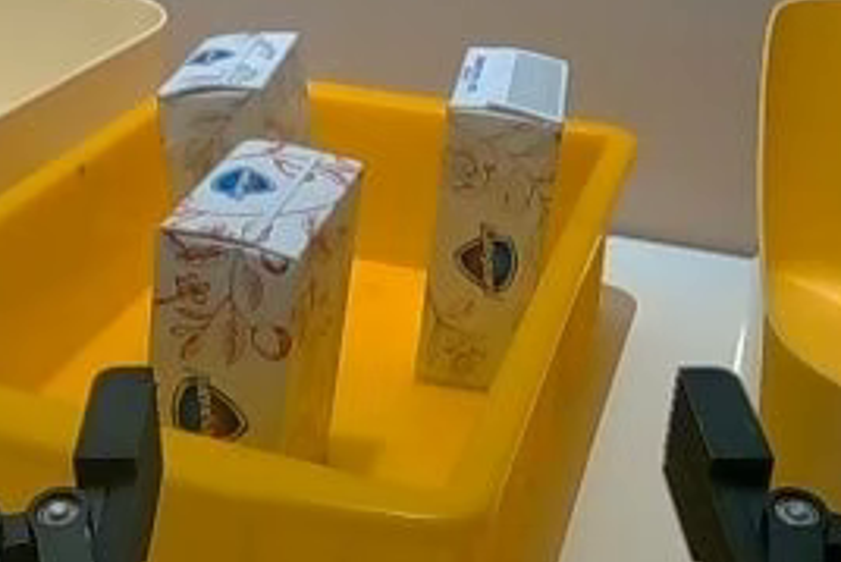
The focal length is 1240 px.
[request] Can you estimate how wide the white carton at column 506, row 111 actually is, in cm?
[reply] 3.3
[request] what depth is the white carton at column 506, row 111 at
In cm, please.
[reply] 37.1
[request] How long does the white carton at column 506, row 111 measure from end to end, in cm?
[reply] 11.1
